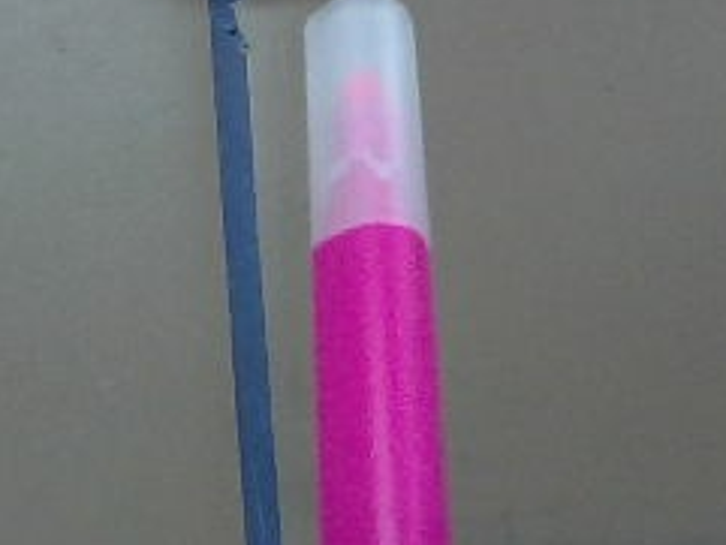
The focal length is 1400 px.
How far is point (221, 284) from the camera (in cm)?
40.2
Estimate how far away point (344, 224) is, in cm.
17.5
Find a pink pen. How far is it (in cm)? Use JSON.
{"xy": [381, 407], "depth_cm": 16.1}
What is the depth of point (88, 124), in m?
0.408
